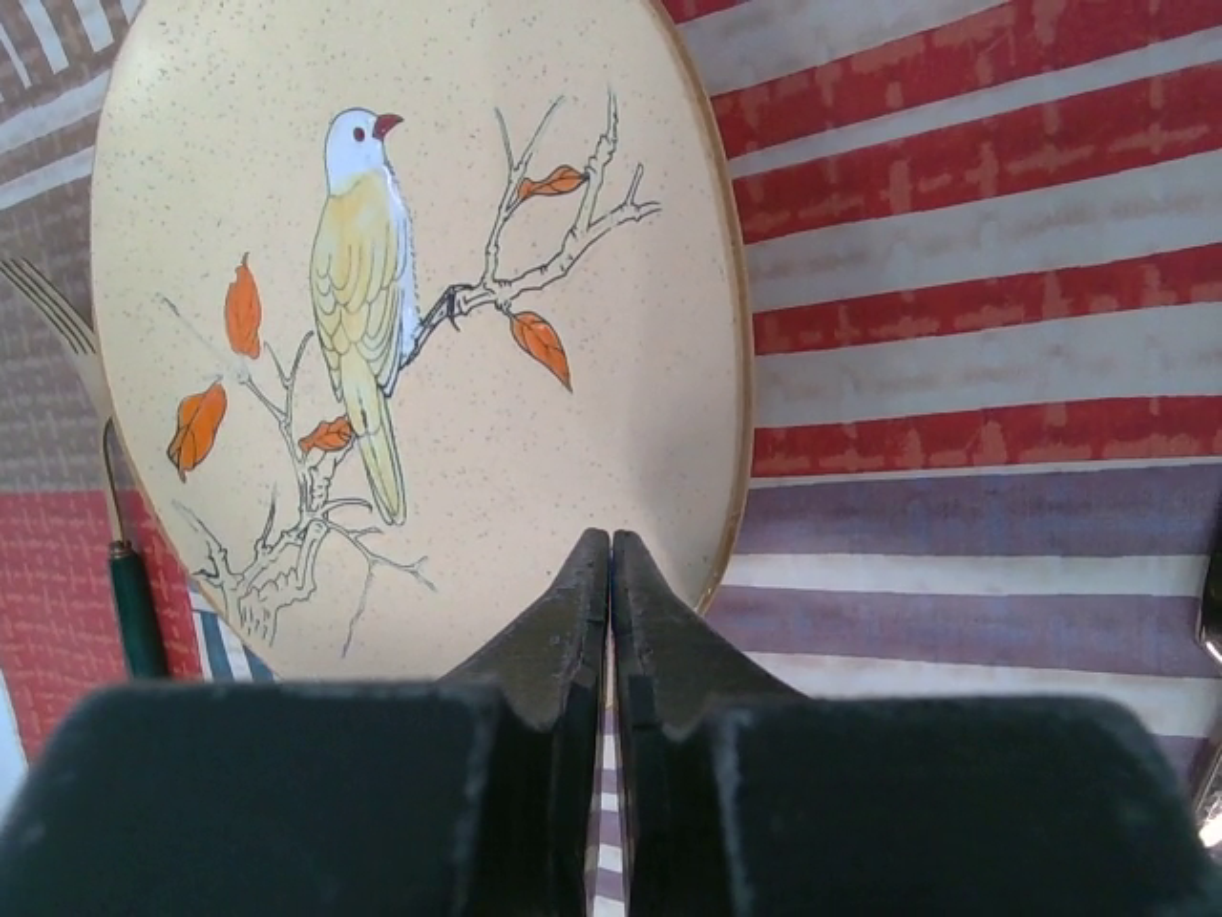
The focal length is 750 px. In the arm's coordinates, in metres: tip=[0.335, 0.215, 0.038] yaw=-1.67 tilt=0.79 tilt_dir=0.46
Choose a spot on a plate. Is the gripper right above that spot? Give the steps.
Plate: pixel (422, 304)
Where the gripper would land: (644, 517)
Offset right in the image ~ -0.063 m
Offset up in the image ~ 0.044 m
Image right, in the arm's axes = (cos(yaw), sin(yaw)) = (cos(-1.67), sin(-1.67)) = (-0.099, -0.995)
Image up, in the arm's axes = (-sin(yaw), cos(yaw)) = (0.995, -0.099)
Move = offset right * image right + offset up * image up = -0.063 * (-0.099, -0.995) + 0.044 * (0.995, -0.099) = (0.050, 0.058) m
Goal = tip + move = (0.335, 0.215) + (0.050, 0.058) = (0.385, 0.273) m
Length of the move = sqrt(0.050**2 + 0.058**2) = 0.077 m
Lined up (within 0.02 m)? 0.077 >= 0.02, so no
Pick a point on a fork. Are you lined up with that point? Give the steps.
Fork: pixel (128, 577)
Where the gripper would land: (644, 517)
Offset right in the image ~ -0.215 m
Offset up in the image ~ -0.060 m
Image right, in the arm's axes = (cos(yaw), sin(yaw)) = (cos(-1.67), sin(-1.67)) = (-0.099, -0.995)
Image up, in the arm's axes = (-sin(yaw), cos(yaw)) = (0.995, -0.099)
Move = offset right * image right + offset up * image up = -0.215 * (-0.099, -0.995) + (-0.060) * (0.995, -0.099) = (-0.038, 0.220) m
Goal = tip + move = (0.335, 0.215) + (-0.038, 0.220) = (0.297, 0.435) m
Length of the move = sqrt((-0.038)**2 + 0.220**2) = 0.223 m
Lined up (within 0.02 m)? 0.223 >= 0.02, so no
